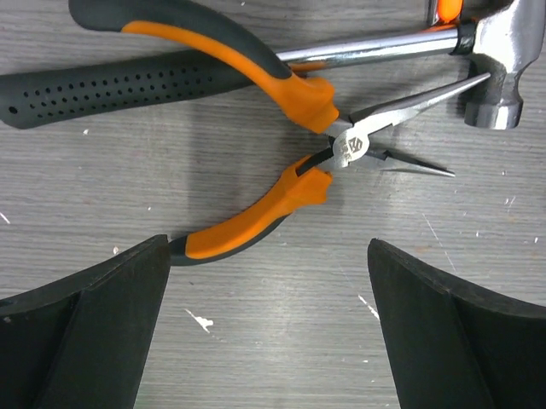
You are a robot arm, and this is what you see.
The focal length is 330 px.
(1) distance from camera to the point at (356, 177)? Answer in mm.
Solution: about 164 mm
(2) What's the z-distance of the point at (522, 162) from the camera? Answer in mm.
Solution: about 162 mm
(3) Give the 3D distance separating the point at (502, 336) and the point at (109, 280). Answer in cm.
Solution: about 9.5 cm
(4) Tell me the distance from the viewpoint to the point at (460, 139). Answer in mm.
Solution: about 156 mm
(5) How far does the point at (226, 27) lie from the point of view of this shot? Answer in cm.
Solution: about 10.4 cm
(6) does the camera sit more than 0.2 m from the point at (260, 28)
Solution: nope
